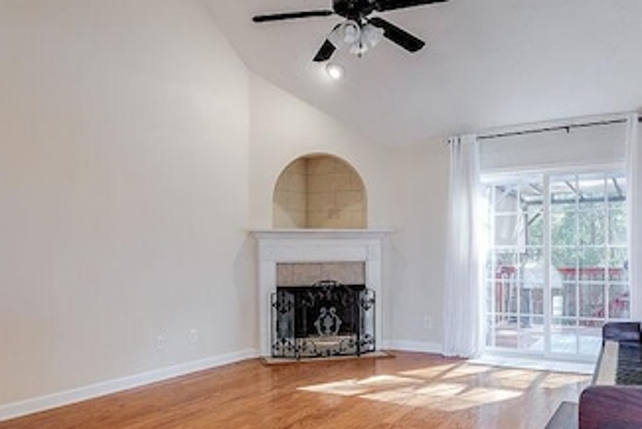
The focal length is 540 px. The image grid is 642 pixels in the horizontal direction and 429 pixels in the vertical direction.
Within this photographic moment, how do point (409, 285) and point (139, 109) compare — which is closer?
point (139, 109)

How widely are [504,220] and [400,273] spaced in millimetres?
1343

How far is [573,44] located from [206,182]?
11.7ft

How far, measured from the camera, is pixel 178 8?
17.4 feet

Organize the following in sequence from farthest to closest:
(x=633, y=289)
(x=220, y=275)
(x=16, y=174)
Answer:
(x=220, y=275) → (x=633, y=289) → (x=16, y=174)

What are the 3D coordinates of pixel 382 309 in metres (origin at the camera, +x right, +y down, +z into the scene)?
(0.75, 1.14, 6.28)

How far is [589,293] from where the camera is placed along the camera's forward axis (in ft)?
17.3

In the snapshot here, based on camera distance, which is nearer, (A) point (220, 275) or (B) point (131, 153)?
(B) point (131, 153)

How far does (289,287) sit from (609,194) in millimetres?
3509

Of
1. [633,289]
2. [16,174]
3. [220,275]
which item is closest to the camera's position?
[16,174]

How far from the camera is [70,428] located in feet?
11.7

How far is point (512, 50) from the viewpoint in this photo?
15.2 feet

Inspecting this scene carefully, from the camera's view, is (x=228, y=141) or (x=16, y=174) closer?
(x=16, y=174)

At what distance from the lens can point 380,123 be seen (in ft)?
20.1

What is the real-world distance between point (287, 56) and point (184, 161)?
58.5 inches

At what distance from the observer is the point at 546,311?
5.50 meters

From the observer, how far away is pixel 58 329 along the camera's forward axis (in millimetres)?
4162

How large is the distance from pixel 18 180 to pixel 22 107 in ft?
1.72

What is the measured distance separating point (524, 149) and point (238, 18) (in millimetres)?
3207

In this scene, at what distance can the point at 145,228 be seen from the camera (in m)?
4.88

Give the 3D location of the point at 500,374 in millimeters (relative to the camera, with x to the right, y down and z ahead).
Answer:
(1722, 1530, 4900)

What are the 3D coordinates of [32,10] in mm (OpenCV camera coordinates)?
(-2045, -1436, 4179)

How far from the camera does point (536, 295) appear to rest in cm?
561
